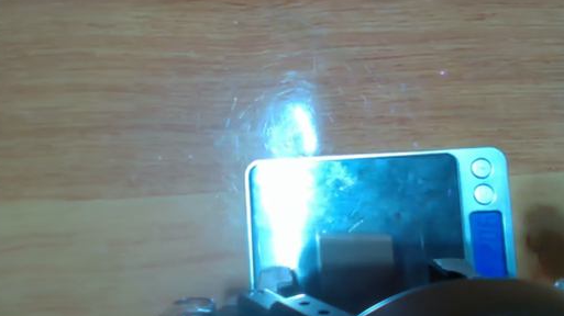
<question>Can you tell how far the surface at (164, 146) is from the camera? [m] Tell me briefly.</question>
<answer>Close to 0.261 meters.</answer>
<question>Depth estimate for the scale at pixel (376, 198), please. [m] Tell me briefly.</question>
<answer>Maybe 0.239 meters.</answer>
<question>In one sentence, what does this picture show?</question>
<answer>A small digital scale with a shiny dark platform sits on a wood-grain surface under a bright glare, with parts of a gripper at the bottom edge.</answer>
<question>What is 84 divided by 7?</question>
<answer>84 divided by 7 is 12.</answer>
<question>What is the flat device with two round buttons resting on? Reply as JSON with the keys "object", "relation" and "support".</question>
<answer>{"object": "digital scale", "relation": "on", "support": "wood-grain surface"}</answer>
<question>Please tell me the depth of the surface at (542, 93) as seen from the camera. [m] Tell me briefly.</question>
<answer>Somewhere near 0.259 meters.</answer>
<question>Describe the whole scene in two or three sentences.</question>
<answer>The camera looks down at a wood-grain surface where a compact digital scale lies, with a dark reflective platform, two round buttons and a blue display. A strong bluish-white light reflects off the platform and the surface just beyond it. Parts of the gripper are visible along the bottom edge of the view.</answer>
